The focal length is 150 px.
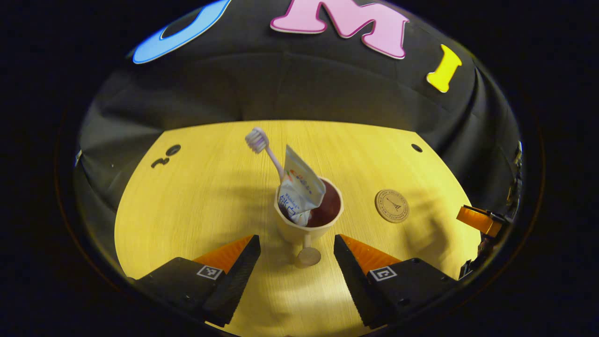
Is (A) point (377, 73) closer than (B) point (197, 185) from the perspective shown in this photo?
No

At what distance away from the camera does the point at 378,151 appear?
39.6 centimetres

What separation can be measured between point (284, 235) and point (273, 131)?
323mm

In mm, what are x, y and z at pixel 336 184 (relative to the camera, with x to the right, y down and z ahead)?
(78, 29, 296)

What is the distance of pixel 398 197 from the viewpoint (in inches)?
11.15

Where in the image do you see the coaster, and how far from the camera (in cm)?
(391, 205), 26.6 cm

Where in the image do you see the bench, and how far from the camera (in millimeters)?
[196,196], 238 millimeters

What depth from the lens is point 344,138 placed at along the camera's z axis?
41.9 cm

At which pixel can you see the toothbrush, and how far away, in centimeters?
(262, 138), 11.0 centimeters

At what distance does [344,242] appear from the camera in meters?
0.12

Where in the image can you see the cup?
[308,232]

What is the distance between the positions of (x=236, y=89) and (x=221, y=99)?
5.8 centimetres

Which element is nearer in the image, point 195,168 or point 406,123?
point 195,168

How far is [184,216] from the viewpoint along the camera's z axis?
20.4cm

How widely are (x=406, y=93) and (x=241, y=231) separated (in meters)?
0.62

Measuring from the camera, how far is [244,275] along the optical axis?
8.2cm

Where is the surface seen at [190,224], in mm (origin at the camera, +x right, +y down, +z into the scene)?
(-188, 105, 196)

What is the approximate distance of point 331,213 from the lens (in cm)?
16.9

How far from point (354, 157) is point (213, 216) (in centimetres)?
35.3

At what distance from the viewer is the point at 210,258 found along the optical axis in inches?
3.23

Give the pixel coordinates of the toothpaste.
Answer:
[299, 186]
